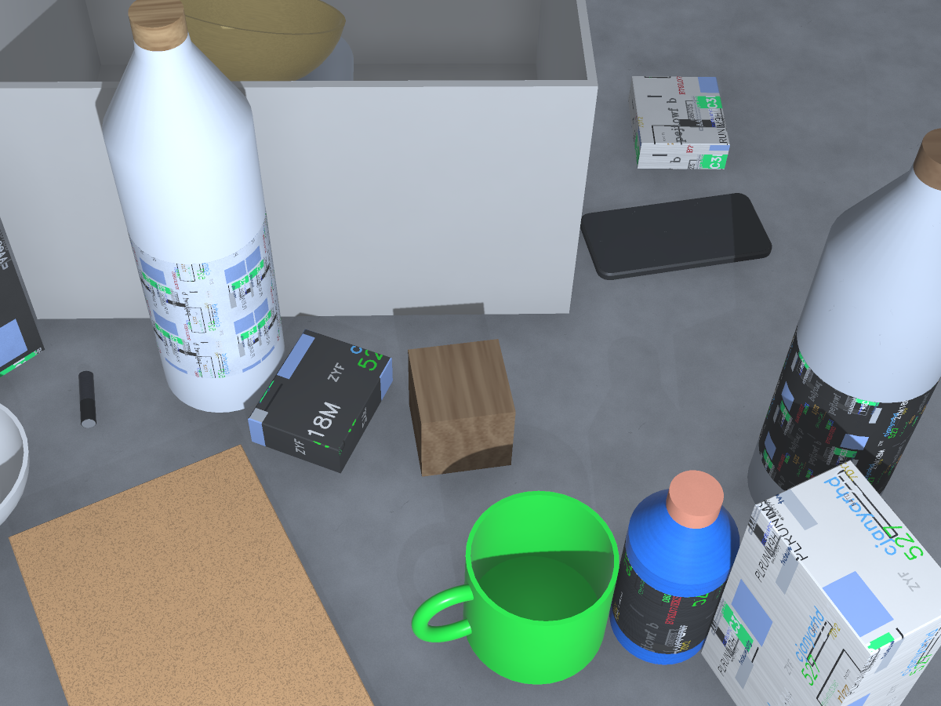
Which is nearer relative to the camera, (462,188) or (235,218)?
(235,218)

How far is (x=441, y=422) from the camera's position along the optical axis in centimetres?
84.7

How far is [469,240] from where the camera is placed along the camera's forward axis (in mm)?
923

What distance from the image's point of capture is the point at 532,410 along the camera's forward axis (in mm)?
931

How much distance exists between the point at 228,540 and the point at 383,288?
0.776 ft

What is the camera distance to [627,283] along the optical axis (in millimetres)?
1010

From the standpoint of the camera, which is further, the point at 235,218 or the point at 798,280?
the point at 798,280

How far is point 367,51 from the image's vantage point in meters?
1.154

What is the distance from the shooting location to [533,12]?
112.7 centimetres

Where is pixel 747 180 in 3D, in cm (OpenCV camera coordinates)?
(23.2, -14.5, 108.6)

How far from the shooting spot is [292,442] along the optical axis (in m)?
0.886

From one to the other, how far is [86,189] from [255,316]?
0.469 feet

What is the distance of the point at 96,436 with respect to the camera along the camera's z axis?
908mm

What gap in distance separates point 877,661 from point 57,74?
741mm

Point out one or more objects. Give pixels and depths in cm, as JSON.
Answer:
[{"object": "box", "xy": [321, 400], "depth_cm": 89.7}]

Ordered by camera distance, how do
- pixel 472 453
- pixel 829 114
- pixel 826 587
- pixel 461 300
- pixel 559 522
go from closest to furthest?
pixel 826 587 < pixel 559 522 < pixel 472 453 < pixel 461 300 < pixel 829 114

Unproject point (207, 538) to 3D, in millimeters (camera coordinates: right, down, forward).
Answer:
(-165, 117, 817)

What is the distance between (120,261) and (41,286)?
2.64 inches
